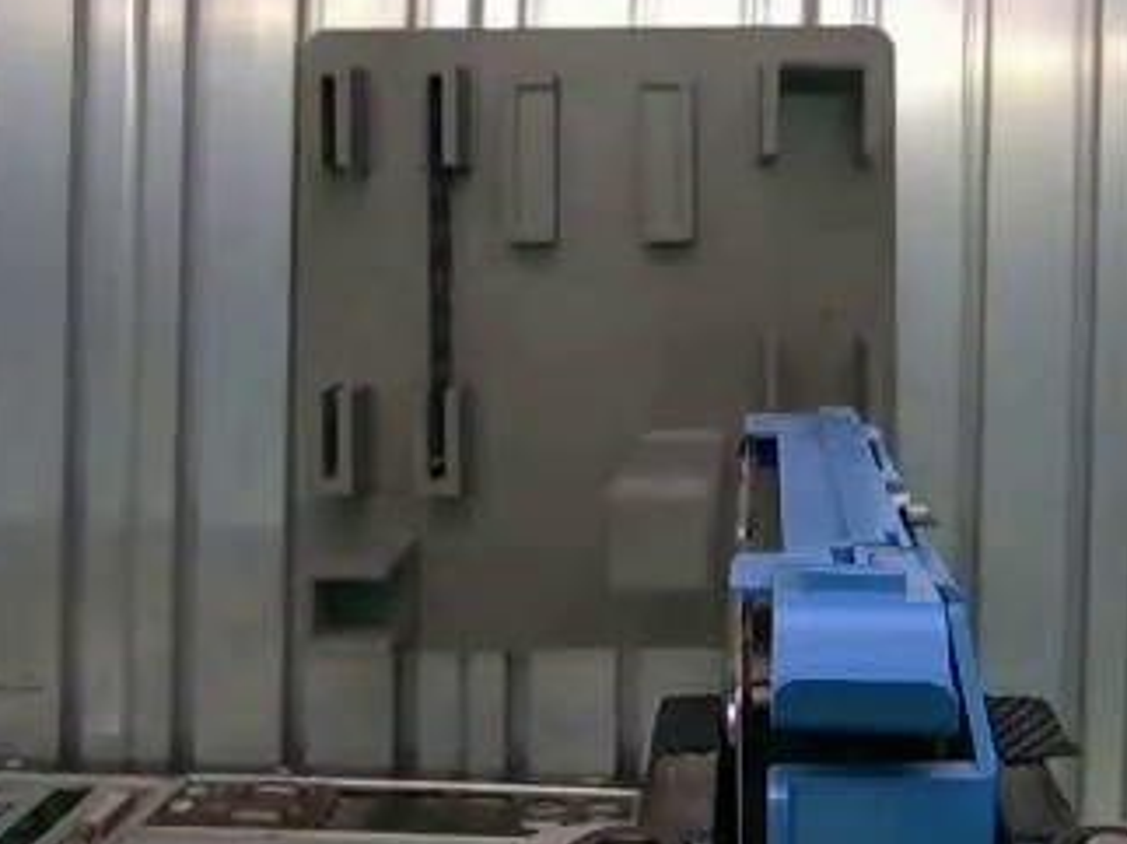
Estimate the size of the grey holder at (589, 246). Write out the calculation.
Real size ≈ 21.5 cm
Edges: (595, 33), (595, 646)
Size in pixels = 646 - 33 = 613 px
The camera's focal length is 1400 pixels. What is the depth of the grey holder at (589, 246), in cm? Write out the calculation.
Depth = focal length * real size / size in pixels = 1400 * 21.5 / 613 = 49.1 cm
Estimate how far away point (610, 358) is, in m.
0.488
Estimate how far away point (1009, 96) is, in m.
0.500
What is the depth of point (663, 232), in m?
0.479
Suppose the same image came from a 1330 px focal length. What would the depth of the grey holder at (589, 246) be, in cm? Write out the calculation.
Depth = focal length * real size / size in pixels = 1330 * 21.5 / 613 = 46.6 cm
